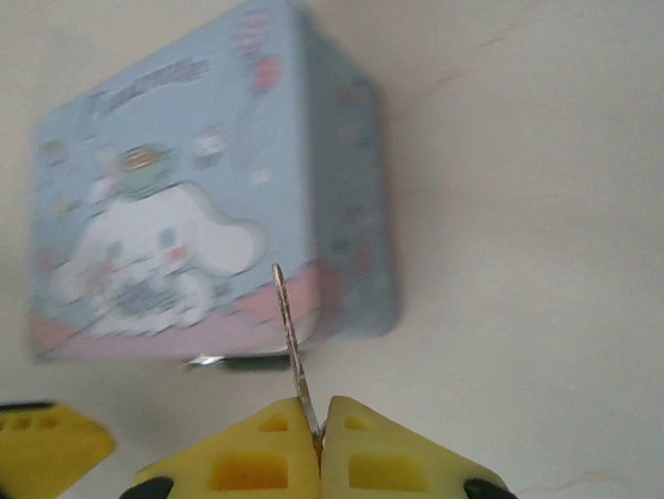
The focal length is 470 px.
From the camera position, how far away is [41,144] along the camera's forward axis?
0.238 m

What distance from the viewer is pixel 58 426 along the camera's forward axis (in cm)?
21.5

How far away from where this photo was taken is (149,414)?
282 mm

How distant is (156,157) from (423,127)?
0.381 feet

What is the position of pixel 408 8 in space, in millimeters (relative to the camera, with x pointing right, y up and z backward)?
(36, 113, -223)

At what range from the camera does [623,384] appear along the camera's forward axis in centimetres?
16.4

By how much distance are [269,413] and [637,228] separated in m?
0.149

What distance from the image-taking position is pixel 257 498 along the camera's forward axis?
6.0 cm

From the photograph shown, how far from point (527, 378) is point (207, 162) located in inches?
5.71

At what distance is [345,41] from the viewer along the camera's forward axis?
0.785ft

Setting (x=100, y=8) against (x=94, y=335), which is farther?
(x=100, y=8)

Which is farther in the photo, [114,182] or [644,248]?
[114,182]

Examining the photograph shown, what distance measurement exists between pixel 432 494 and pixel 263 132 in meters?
0.129

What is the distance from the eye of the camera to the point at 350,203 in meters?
0.177

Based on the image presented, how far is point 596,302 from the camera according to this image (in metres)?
0.171

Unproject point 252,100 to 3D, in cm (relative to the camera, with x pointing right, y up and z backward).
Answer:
(-2.8, 5.3, -16.5)

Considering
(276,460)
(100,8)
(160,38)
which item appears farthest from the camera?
(100,8)

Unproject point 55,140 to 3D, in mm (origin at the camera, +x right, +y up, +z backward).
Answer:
(-140, 55, -231)

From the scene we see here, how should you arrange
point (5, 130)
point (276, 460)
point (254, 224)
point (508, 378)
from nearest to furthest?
point (276, 460)
point (254, 224)
point (508, 378)
point (5, 130)

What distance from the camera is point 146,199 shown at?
0.621 ft

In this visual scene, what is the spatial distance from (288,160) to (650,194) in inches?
4.94

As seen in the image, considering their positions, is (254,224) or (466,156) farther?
(466,156)

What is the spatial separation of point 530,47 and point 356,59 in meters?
0.081
